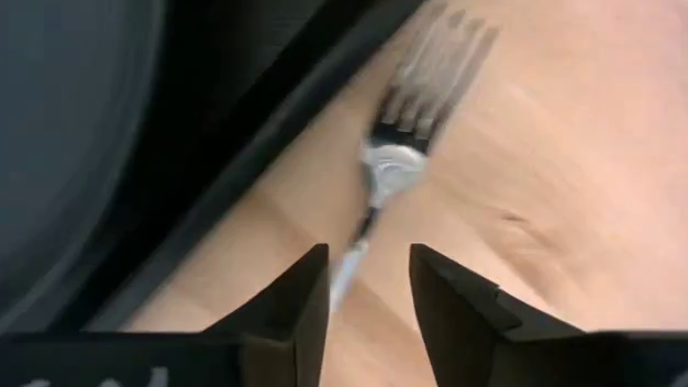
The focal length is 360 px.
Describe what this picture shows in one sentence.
A metal fork lies on a light brown surface in front of a dark gripper, with a large dark object on the left.
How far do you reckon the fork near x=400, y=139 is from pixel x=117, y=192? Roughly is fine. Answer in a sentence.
Going straight from the fork near x=400, y=139 to pixel x=117, y=192 covers 9 cm.
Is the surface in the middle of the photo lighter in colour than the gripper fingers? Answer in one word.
Yes
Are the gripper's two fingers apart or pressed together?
The gripper's two fingers are apart, with a gap between them.
